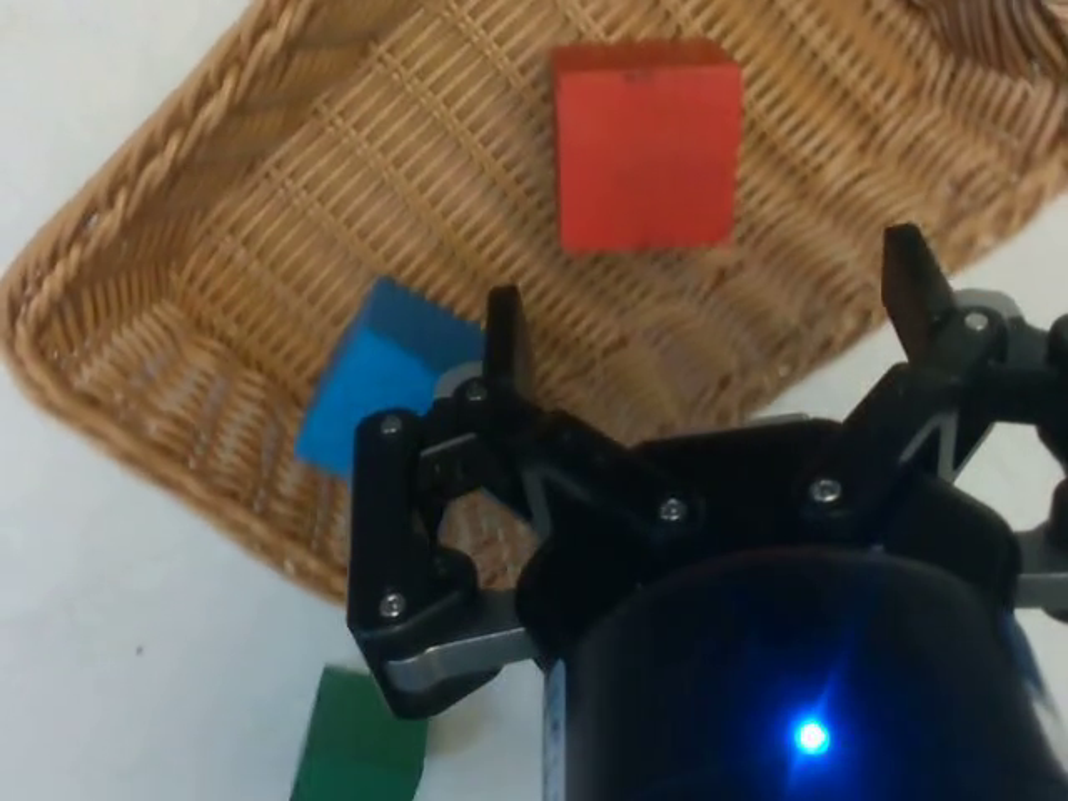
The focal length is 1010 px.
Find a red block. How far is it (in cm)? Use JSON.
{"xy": [646, 146], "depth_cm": 27.0}
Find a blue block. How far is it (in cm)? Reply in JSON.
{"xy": [369, 397], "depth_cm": 30.7}
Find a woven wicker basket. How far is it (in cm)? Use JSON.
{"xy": [201, 319], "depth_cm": 35.2}
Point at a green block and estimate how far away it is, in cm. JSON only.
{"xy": [356, 740], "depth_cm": 41.7}
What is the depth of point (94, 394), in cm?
31.5
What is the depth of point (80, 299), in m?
0.31
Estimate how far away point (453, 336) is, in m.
0.33
